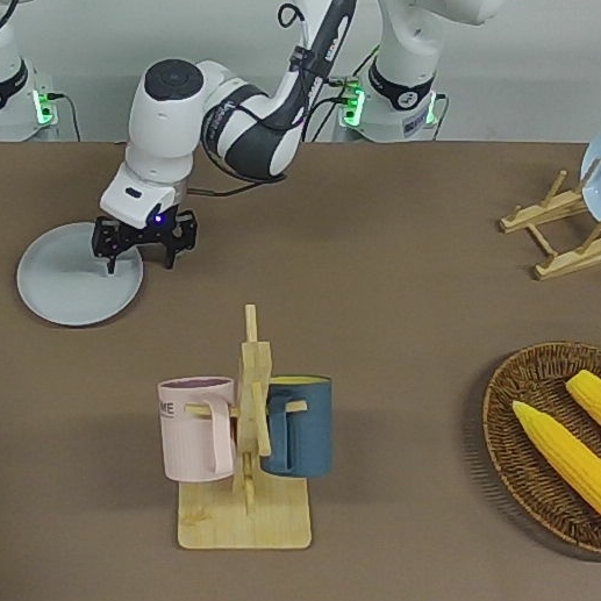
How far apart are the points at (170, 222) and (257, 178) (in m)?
0.149
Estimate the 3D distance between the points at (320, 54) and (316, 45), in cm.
1.0
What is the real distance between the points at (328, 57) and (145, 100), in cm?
22.7
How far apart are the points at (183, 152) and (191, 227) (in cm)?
17.8
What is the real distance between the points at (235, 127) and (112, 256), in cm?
28.3
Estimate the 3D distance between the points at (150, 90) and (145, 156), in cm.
8.7
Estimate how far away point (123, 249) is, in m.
1.020
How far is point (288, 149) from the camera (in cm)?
87.7
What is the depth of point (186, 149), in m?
0.866
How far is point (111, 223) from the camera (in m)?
0.993
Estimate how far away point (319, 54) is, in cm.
83.8
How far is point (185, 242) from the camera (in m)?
1.053
